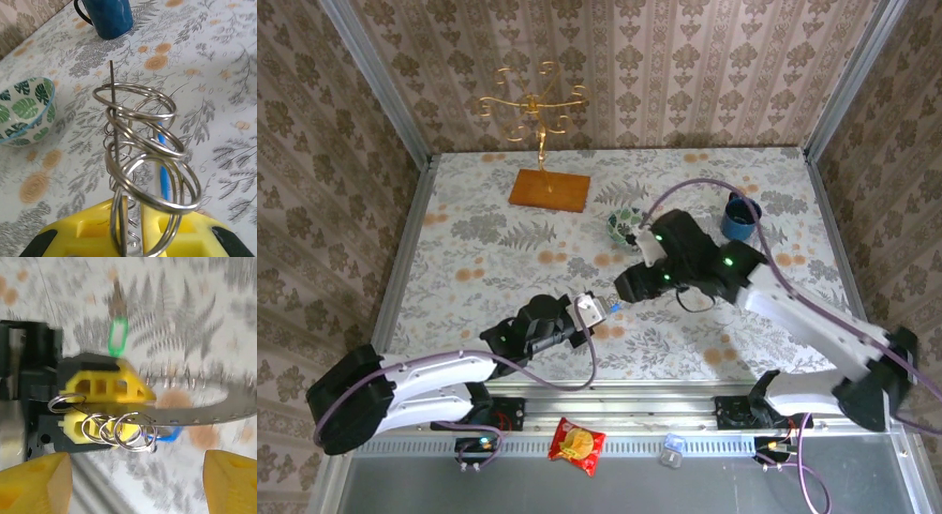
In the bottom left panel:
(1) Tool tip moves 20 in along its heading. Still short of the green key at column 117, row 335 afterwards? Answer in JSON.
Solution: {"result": false}
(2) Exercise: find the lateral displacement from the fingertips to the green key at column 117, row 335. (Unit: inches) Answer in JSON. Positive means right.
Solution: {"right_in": -0.8}
